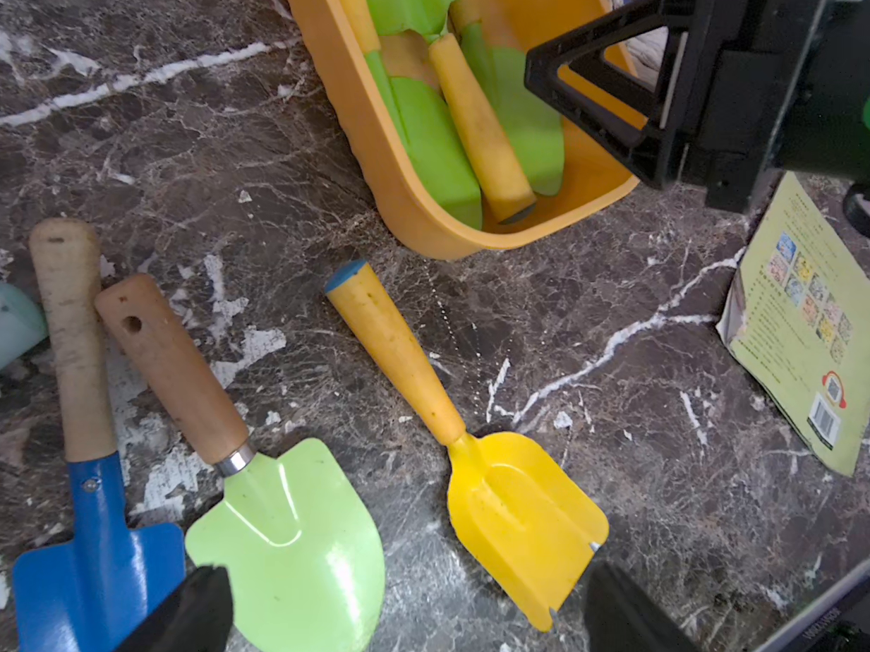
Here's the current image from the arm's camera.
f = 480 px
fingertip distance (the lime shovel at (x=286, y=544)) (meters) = 0.149
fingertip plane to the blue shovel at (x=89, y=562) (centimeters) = 6.7
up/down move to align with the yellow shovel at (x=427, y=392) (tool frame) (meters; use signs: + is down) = 0.054
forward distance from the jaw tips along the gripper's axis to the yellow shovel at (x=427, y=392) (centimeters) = 14.2
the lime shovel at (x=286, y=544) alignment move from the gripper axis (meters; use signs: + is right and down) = [-0.057, 0.101]
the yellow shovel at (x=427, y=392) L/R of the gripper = right
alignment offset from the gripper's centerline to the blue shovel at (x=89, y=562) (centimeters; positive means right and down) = [-12.8, 7.9]
